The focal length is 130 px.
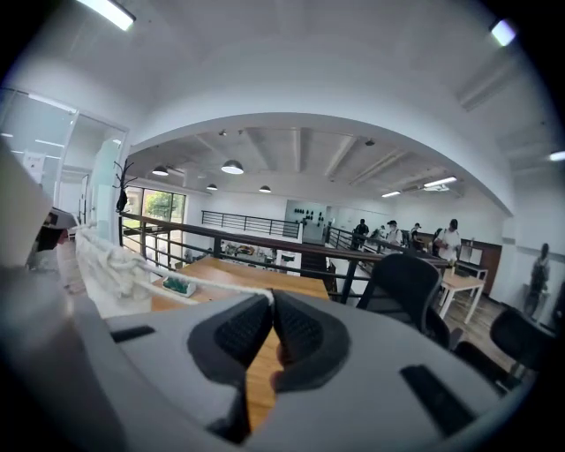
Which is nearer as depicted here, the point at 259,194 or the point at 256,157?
the point at 256,157

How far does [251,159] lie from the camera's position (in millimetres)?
5291

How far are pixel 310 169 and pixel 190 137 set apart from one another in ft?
16.280

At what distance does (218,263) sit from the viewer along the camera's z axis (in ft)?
3.368

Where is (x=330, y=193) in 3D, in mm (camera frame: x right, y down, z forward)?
(2702, -1643, 6293)

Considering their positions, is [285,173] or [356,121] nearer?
[356,121]

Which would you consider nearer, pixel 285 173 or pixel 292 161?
pixel 292 161

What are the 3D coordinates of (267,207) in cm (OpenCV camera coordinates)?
(-44.7, -98.6, 694.7)

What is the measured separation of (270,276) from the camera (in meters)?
0.949

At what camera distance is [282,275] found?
991 millimetres

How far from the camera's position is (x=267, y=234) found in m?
7.020

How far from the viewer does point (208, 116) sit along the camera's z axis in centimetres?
109.8

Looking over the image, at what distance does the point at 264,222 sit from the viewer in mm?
7039

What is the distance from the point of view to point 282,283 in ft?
2.841

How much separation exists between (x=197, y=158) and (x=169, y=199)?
8.605 feet

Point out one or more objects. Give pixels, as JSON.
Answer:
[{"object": "gathered bag", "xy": [105, 259]}]

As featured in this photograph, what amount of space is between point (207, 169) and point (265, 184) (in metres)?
3.009

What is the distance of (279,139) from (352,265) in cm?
418.5
